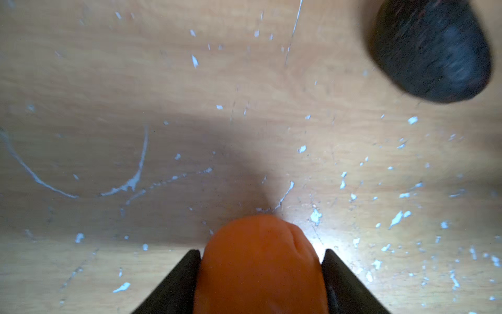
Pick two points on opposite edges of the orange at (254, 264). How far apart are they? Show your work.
Physical span ~ 5.6 cm
Endpoints: (200, 264), (320, 264)
Apparent span = 320 - 200 = 120 px
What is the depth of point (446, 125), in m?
0.15
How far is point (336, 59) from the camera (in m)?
0.14
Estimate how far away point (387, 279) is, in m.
0.15
